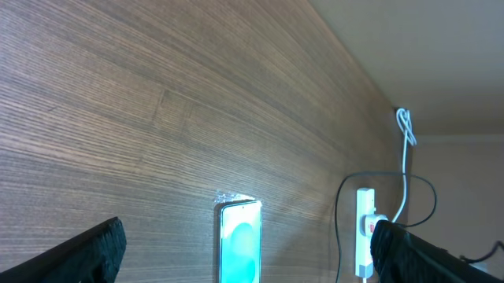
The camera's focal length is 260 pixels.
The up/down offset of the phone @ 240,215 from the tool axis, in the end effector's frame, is 16.4 centimeters down.
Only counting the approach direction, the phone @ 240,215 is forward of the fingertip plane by 19.1 centimeters.
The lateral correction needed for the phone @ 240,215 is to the left.
